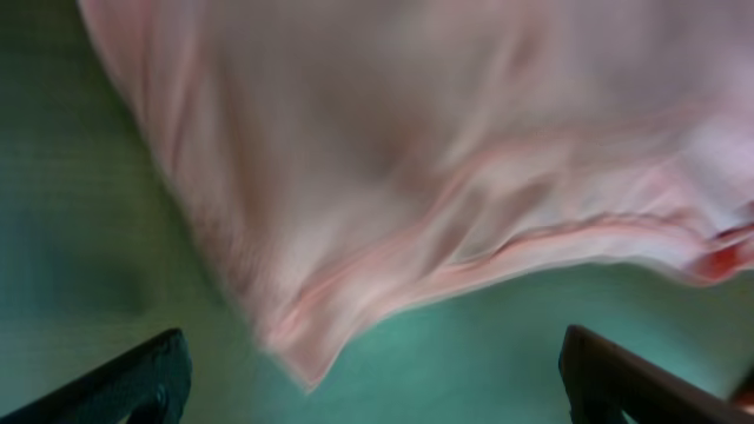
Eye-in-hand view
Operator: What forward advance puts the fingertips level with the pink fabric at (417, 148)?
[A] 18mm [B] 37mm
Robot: B
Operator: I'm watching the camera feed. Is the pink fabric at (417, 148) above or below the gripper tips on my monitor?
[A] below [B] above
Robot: B
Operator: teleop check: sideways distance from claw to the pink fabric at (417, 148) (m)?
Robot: right by 0.012m
